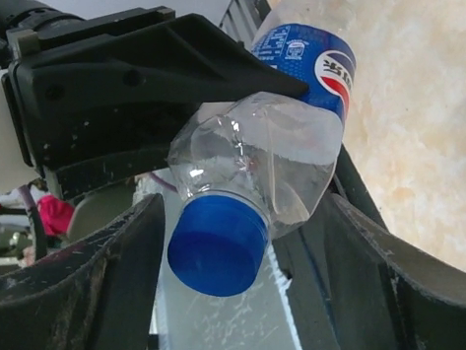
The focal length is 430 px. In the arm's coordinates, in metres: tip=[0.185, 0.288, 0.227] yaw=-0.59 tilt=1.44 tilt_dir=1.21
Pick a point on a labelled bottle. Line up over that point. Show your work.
Labelled bottle: pixel (256, 145)
Going straight down, the gripper lands at: (244, 201)
Gap right in the picture: about 0.002 m
Gap up in the picture: about 0.022 m
Picture right, in the arm's axes = (cos(yaw), sin(yaw)) = (cos(-0.59), sin(-0.59)) = (0.831, -0.556)
Picture up, in the arm's axes = (-sin(yaw), cos(yaw)) = (0.556, 0.831)
Move = gap right * picture right + gap up * picture up = 0.002 * (0.831, -0.556) + 0.022 * (0.556, 0.831) = (0.014, 0.017) m
New position = tip + move = (0.185, 0.288) + (0.014, 0.017) = (0.199, 0.305) m
Length of the move = sqrt(0.014^2 + 0.017^2) = 0.022 m
Lined up to begin with (within 0.02 m)? 0.022 >= 0.02, so no
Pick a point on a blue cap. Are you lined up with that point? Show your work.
Blue cap: pixel (219, 238)
Going straight down, the gripper lands at: (244, 201)
Gap right in the picture: about 0.011 m (measured in the arm's xy plane; from this camera angle, the point appears left of the landing spot)
Gap up in the picture: about -0.017 m
Picture right, in the arm's axes = (cos(yaw), sin(yaw)) = (cos(-0.59), sin(-0.59)) = (0.831, -0.556)
Picture up, in the arm's axes = (-sin(yaw), cos(yaw)) = (0.556, 0.831)
Move = gap right * picture right + gap up * picture up = 0.011 * (0.831, -0.556) + (-0.017) * (0.556, 0.831) = (0.000, -0.020) m
New position = tip + move = (0.185, 0.288) + (0.000, -0.020) = (0.185, 0.268) m
Length of the move = sqrt(0.000^2 + (-0.020)^2) = 0.02000 m
Lined up (within 0.02 m)? 0.02000 >= 0.02, so no
